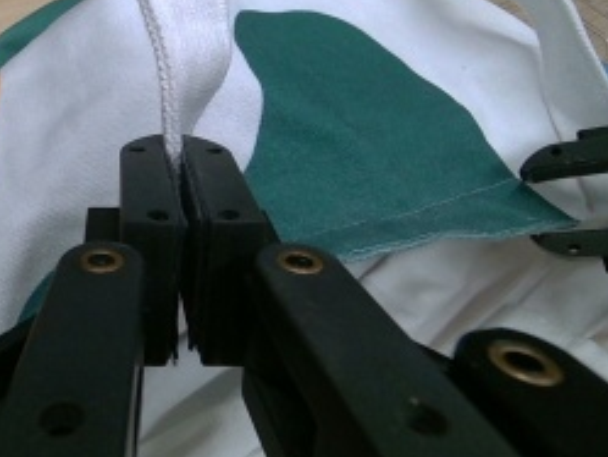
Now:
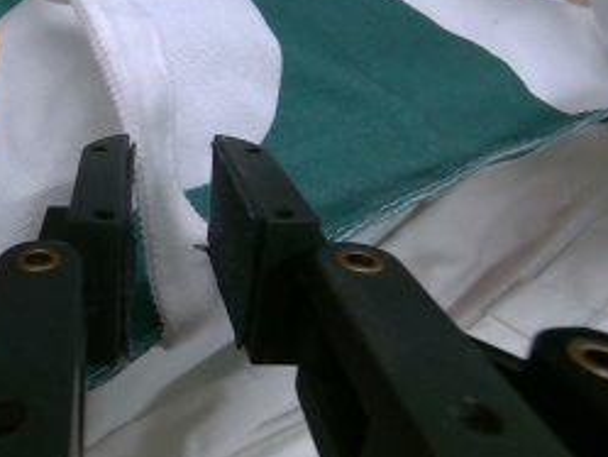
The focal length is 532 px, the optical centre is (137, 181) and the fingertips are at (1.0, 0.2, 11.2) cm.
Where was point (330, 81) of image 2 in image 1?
[306, 123]
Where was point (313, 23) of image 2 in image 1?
[293, 65]
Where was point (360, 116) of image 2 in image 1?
[330, 156]
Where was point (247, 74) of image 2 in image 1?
[230, 113]
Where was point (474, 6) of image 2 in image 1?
[447, 49]
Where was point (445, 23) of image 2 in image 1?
[417, 67]
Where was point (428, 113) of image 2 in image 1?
[393, 156]
